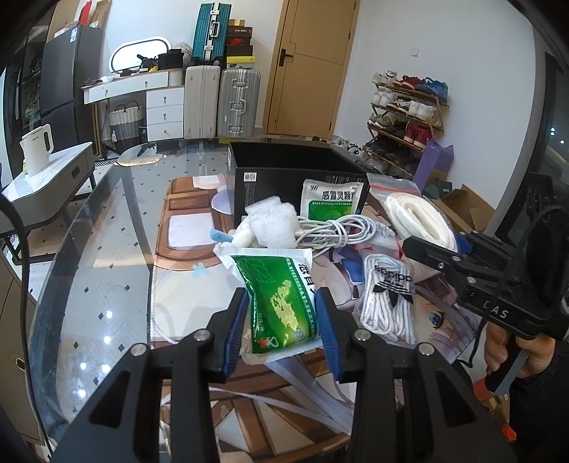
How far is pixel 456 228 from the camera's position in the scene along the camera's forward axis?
95.9 cm

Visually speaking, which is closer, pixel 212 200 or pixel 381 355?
pixel 381 355

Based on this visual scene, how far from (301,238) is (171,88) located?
1.928 metres

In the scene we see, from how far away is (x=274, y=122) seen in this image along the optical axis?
2317mm

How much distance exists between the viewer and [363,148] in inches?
73.13

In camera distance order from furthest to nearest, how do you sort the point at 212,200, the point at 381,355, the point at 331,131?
1. the point at 331,131
2. the point at 212,200
3. the point at 381,355

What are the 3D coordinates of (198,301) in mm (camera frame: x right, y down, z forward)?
(-73, 55, 172)

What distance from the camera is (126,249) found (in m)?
0.203

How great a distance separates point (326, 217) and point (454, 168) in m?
1.635

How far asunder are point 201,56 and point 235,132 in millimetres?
799

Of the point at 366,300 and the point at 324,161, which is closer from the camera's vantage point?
the point at 366,300

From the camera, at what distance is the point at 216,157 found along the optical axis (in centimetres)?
44.1

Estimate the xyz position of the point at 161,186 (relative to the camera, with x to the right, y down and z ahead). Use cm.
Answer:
(-20.7, -8.6, 32.2)

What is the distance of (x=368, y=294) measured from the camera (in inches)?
7.21

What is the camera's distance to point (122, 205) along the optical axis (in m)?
0.266

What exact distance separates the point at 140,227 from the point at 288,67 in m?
2.504

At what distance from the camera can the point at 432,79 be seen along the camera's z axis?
1114 millimetres

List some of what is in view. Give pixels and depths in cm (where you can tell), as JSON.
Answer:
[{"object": "shoe rack", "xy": [409, 114], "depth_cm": 123.7}, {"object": "round glass table", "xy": [89, 285]}, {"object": "kettle", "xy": [37, 150]}, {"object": "coiled white cable", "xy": [334, 228]}, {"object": "printed mat", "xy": [189, 256], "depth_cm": 21.0}, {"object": "green medicine sachet", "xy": [281, 303], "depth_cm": 11.8}]
